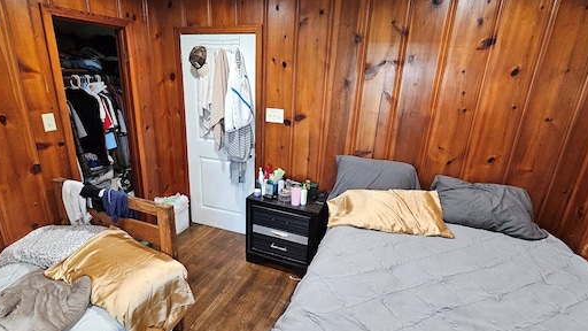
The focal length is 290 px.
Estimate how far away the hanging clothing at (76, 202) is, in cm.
191.9
